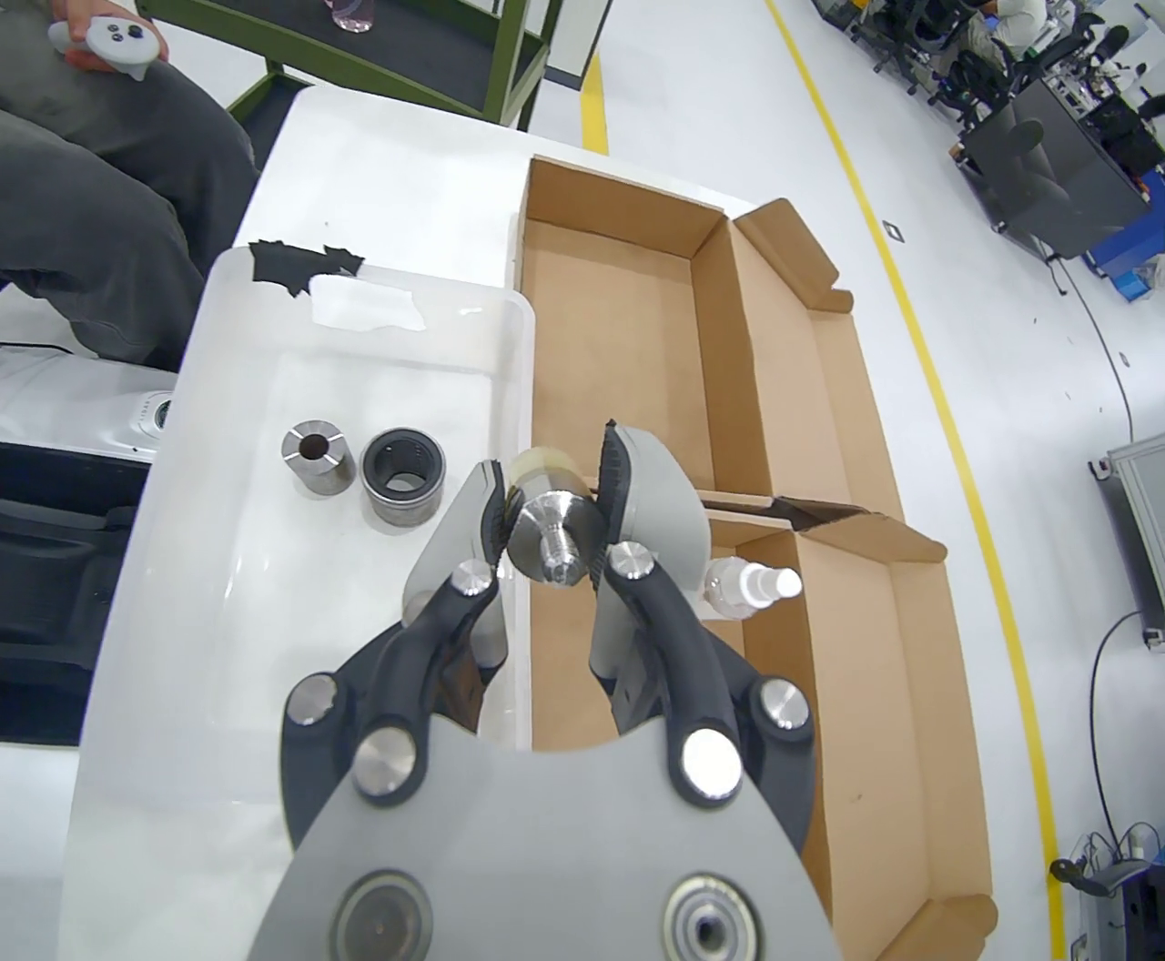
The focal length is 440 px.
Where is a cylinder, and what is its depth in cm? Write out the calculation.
Position in the image: (317, 455)
Endpoints: (298, 476), (343, 436)
Span in the image = sqrt((343 - 298)^2 + (476 - 436)^2) = 60 px
True span: about 3.7 cm
Depth = focal length * true span / span in the image = 440 * 3.7 / 60 = 27.1 cm
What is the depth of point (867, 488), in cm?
48.6
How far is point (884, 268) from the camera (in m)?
1.847
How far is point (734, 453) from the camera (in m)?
0.393
